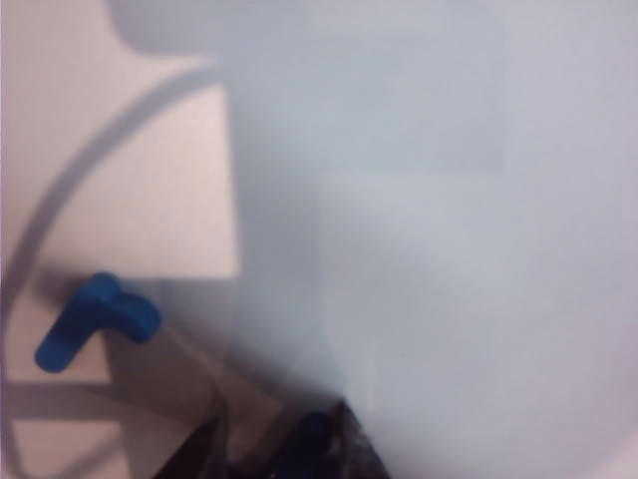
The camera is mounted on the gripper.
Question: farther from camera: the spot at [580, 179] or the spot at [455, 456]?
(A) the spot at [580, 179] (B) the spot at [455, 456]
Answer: (B)

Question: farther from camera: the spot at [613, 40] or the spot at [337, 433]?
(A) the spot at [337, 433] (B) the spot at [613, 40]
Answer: (A)

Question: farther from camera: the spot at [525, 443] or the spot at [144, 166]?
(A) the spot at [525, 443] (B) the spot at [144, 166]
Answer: (A)

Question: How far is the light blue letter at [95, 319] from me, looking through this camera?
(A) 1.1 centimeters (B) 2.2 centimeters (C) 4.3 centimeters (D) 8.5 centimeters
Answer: (D)

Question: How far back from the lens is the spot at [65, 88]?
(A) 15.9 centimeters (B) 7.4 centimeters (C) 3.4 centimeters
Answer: (B)

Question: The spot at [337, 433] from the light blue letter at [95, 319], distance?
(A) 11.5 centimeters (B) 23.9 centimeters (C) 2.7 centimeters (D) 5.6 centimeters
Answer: (D)

